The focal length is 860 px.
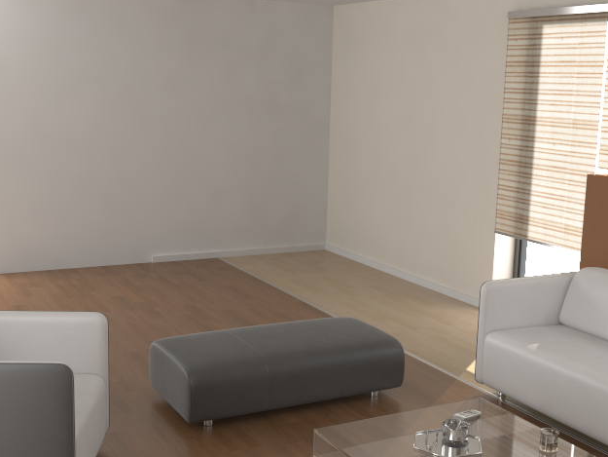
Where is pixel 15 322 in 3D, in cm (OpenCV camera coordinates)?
(-132, 43, 400)

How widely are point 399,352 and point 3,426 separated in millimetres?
2233

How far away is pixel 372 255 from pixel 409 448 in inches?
194

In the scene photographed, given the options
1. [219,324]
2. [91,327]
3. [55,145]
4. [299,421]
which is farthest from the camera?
[55,145]

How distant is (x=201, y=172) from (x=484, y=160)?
9.51 ft

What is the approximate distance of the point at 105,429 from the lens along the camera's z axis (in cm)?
405

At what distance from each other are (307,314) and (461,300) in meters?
1.38

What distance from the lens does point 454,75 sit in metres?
7.06

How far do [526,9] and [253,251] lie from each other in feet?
12.3

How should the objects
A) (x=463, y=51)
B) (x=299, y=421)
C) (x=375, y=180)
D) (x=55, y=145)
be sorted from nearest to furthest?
(x=299, y=421), (x=463, y=51), (x=55, y=145), (x=375, y=180)

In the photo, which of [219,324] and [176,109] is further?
[176,109]

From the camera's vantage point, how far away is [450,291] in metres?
7.23

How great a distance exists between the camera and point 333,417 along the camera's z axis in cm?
457

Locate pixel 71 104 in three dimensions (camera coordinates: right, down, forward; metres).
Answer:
(-2.05, -1.09, 7.71)

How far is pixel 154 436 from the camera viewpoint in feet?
14.1

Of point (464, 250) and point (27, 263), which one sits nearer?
point (464, 250)

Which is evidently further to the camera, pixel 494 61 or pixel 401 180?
pixel 401 180

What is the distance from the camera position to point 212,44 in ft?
27.0

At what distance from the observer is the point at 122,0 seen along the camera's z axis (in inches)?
306

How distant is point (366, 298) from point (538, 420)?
267cm

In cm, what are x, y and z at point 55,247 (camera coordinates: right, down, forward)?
(-223, 18, 785)

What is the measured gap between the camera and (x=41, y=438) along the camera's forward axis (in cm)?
336

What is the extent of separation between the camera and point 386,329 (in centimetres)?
621
